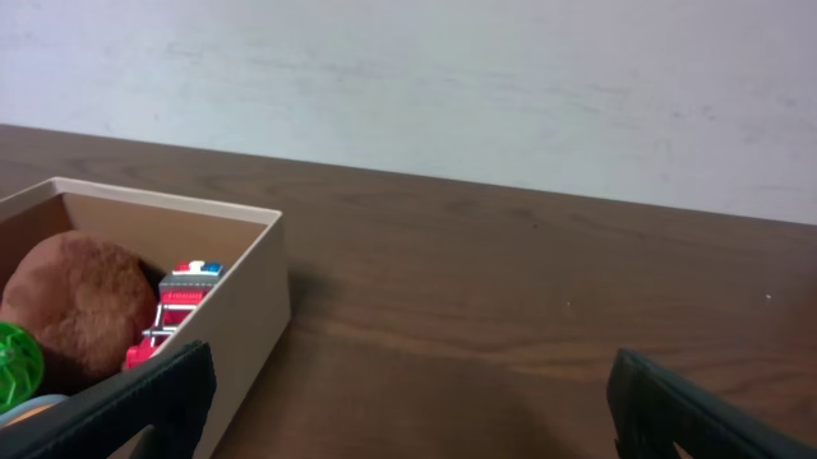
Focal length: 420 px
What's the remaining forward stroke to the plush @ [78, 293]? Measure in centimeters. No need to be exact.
Roughly 13 cm.
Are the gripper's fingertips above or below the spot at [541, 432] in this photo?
Above.
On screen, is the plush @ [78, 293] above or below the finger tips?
Above.
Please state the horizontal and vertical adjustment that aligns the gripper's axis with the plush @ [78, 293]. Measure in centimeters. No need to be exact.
Left 20 cm, down 7 cm.
